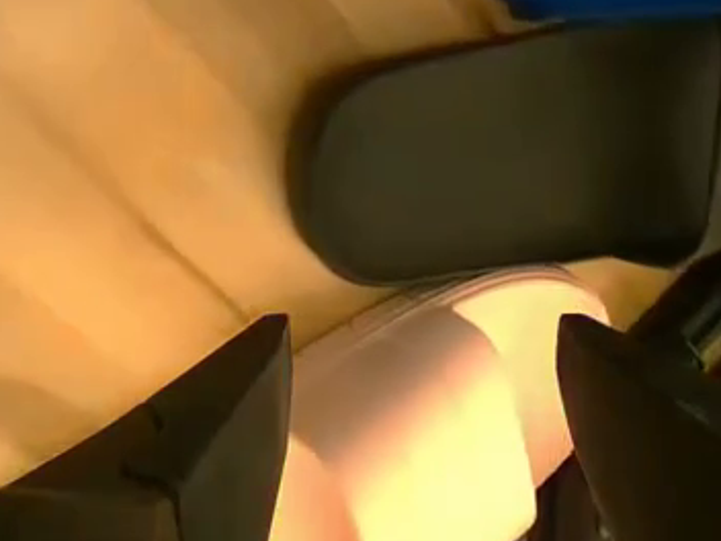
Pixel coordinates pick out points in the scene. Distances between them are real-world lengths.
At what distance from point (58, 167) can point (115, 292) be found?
0.140ft

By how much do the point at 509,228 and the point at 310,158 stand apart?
0.078 meters

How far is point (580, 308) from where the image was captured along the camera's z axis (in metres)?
0.258

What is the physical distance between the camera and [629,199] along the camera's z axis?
24.7 centimetres

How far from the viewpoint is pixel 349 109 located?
8.27 inches

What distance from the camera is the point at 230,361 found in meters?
0.086

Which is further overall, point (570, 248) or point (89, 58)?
point (570, 248)

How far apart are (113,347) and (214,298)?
0.035 m

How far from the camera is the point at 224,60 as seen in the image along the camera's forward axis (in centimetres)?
20.4

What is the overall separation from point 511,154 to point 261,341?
161 mm

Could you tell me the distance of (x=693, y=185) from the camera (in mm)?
246

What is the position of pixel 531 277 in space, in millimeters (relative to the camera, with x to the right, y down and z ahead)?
(64, 2, 247)

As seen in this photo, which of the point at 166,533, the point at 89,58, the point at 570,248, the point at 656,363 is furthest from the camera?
the point at 570,248

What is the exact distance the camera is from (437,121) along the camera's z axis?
8.67 inches

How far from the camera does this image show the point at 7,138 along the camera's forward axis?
0.632 feet

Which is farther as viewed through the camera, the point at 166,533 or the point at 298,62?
the point at 298,62

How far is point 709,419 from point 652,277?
0.785ft

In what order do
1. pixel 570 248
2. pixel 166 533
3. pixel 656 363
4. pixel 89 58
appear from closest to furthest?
pixel 166 533 < pixel 656 363 < pixel 89 58 < pixel 570 248

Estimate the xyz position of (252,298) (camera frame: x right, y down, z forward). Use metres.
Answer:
(-0.037, 0.009, 0.231)

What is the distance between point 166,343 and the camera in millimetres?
226

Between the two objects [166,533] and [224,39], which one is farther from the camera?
[224,39]

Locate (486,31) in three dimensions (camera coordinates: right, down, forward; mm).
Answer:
(44, -84, 228)

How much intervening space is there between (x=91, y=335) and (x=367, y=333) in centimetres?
9.1
